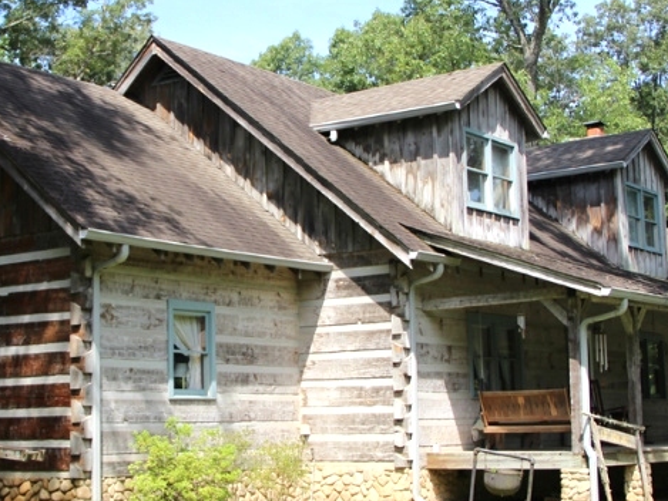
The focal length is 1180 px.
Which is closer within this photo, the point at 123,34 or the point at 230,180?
the point at 230,180

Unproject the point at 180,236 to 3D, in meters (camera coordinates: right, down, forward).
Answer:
(-2.14, -0.19, 16.26)

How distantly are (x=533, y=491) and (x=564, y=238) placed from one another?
6.28 m

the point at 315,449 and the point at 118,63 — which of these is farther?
the point at 118,63

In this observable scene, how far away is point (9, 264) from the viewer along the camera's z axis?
16350mm

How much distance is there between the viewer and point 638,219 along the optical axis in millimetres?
26011

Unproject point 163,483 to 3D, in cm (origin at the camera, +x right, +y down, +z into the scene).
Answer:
(-221, 300, 1501)

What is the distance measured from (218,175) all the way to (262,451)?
5.15 metres

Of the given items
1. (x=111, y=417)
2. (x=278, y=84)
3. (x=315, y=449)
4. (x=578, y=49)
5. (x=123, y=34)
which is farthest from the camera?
(x=578, y=49)

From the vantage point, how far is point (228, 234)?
699 inches

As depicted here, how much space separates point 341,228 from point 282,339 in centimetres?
204

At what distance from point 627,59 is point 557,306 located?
2125 inches

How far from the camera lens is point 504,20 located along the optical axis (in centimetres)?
4848

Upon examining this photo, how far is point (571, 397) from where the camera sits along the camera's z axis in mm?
17748

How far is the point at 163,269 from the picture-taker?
1683 cm

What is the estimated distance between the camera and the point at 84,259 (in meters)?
15.5

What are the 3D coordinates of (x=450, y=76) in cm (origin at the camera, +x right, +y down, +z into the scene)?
(218, -328, 2242)

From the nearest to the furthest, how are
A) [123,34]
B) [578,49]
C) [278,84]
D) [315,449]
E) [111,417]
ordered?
[111,417]
[315,449]
[278,84]
[123,34]
[578,49]

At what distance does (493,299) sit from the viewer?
18196mm

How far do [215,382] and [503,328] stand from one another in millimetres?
6341

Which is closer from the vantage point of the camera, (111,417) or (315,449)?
(111,417)

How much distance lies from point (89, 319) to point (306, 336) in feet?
15.5

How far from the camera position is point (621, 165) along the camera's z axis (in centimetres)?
2509
